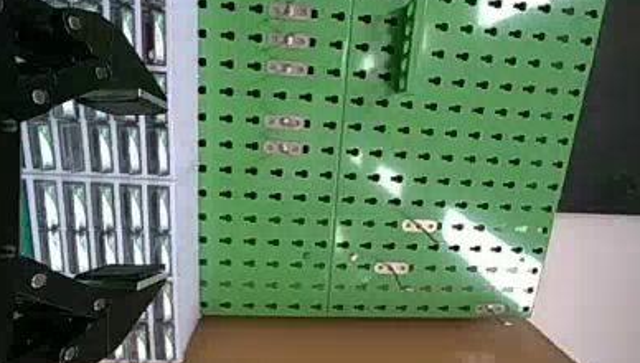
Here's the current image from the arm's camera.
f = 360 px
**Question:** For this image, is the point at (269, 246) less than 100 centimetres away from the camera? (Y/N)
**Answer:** Y.

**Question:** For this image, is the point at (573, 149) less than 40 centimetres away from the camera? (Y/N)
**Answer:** N.

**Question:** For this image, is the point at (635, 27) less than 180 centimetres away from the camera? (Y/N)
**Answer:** Y.

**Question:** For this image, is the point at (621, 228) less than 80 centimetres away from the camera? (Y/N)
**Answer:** N.

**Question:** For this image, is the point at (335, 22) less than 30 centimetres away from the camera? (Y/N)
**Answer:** N.

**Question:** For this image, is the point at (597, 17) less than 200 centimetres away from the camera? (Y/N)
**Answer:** Y.

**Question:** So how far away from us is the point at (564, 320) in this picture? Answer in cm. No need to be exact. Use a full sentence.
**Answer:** Relative to the camera, the point at (564, 320) sits at a depth of 107 centimetres.

